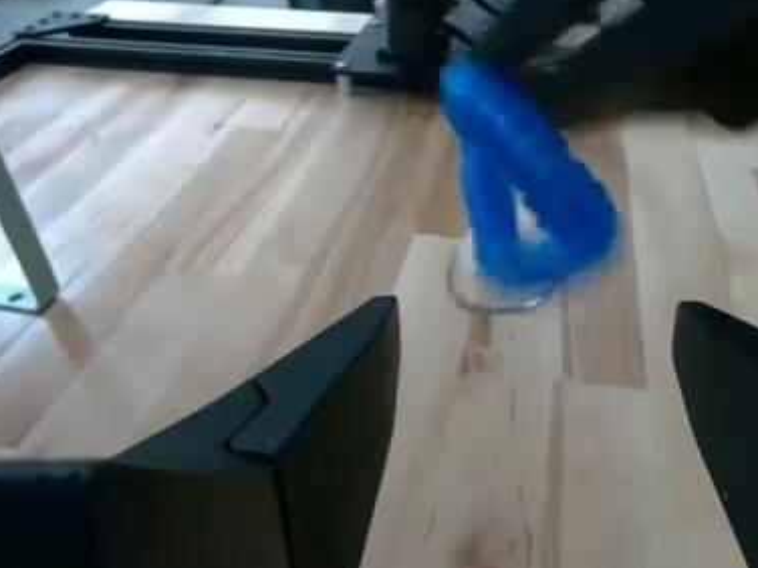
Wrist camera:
Q: For a straight-on approach to the blue coil, what lateral and vertical repositioning does the gripper need first, in inches?
A: 0.2 inches left / 1.3 inches up
Q: depth of the blue coil
Answer in inches.
A: 3.4 inches
